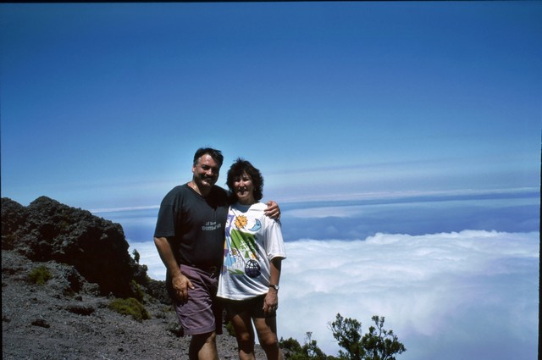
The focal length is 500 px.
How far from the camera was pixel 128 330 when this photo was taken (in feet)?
29.3

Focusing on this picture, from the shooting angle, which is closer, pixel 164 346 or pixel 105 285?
pixel 164 346

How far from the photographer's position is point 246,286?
184 inches

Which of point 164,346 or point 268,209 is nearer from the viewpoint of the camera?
point 268,209

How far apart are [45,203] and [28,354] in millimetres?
5522

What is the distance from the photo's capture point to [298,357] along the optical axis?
9688mm

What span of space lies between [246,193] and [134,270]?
8756 mm

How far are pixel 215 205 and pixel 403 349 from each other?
1059 centimetres

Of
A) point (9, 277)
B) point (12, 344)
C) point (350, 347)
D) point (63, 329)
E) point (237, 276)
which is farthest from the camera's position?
point (350, 347)

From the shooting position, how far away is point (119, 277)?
12203 millimetres

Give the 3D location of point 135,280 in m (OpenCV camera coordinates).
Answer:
(-3.47, 2.58, 12.76)

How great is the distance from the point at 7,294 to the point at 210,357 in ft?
20.4

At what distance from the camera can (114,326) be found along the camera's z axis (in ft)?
29.6

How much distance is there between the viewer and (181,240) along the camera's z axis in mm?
4750

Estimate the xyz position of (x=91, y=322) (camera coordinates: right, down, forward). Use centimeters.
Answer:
(-321, 255, 896)

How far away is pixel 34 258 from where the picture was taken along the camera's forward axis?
440 inches

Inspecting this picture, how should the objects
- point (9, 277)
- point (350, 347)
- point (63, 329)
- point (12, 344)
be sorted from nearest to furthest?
point (12, 344) → point (63, 329) → point (9, 277) → point (350, 347)

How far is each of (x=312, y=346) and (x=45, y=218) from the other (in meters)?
6.71

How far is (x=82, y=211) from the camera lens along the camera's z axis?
11.6 metres

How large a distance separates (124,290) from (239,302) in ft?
26.6

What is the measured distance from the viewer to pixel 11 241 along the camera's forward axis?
11391 millimetres

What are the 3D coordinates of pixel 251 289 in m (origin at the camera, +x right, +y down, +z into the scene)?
(-0.18, 1.02, 4.67)

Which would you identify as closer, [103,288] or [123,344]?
[123,344]
